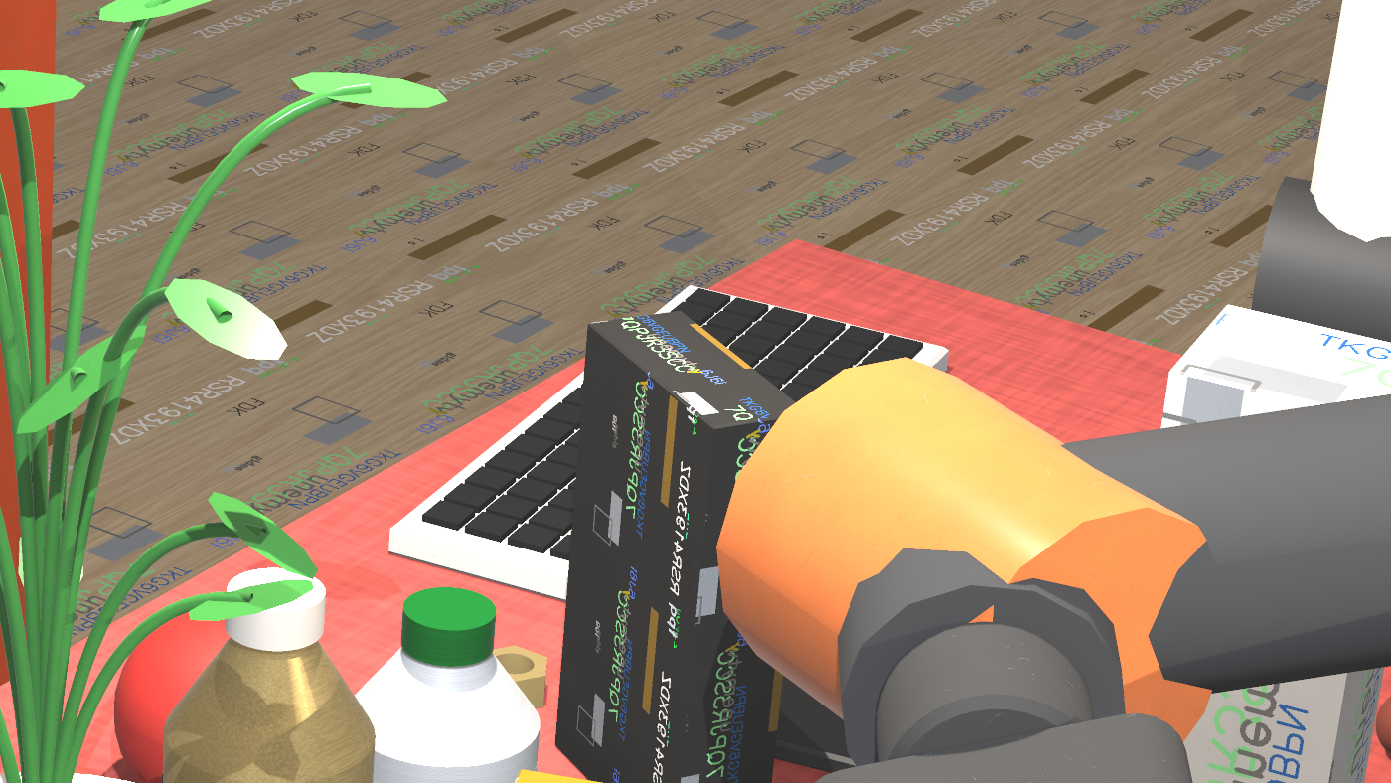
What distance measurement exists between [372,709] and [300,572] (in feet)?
0.760

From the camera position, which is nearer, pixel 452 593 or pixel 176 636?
pixel 452 593

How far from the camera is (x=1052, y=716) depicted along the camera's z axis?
3.573 ft

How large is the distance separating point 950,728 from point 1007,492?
9.2 cm

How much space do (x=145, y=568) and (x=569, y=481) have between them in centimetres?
57.0

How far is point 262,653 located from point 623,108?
2.982m

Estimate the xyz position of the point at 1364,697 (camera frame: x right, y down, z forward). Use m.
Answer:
(0.231, 0.105, 1.368)

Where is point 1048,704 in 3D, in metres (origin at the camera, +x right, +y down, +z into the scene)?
(0.097, 0.086, 1.090)

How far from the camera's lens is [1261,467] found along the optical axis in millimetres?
1177

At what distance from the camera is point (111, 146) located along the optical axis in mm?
3940

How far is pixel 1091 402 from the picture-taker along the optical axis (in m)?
1.795

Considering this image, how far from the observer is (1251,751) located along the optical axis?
53.07 inches

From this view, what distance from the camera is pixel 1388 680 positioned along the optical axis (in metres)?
1.570

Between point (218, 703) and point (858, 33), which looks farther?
point (858, 33)

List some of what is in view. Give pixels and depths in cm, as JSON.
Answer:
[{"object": "box", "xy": [658, 562], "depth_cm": 137.3}]

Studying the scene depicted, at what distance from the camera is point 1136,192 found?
4063mm

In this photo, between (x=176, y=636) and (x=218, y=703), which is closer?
(x=218, y=703)

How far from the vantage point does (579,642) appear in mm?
1435
